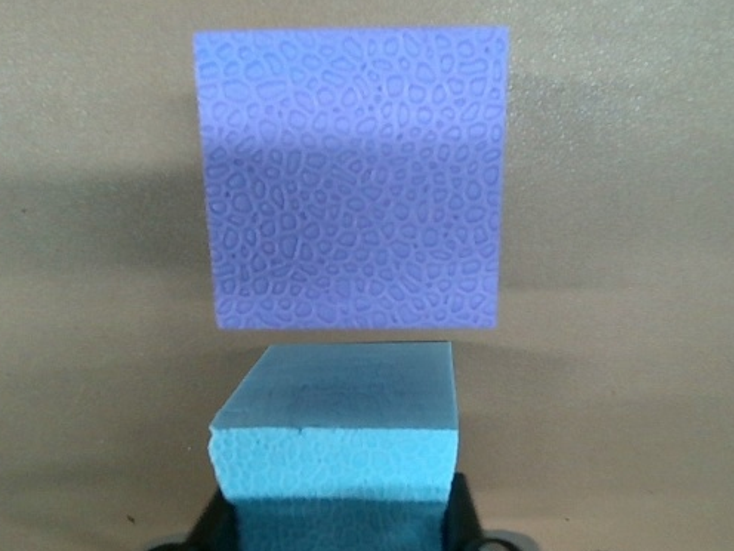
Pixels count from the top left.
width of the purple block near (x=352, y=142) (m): 0.057
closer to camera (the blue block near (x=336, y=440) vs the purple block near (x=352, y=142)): purple block
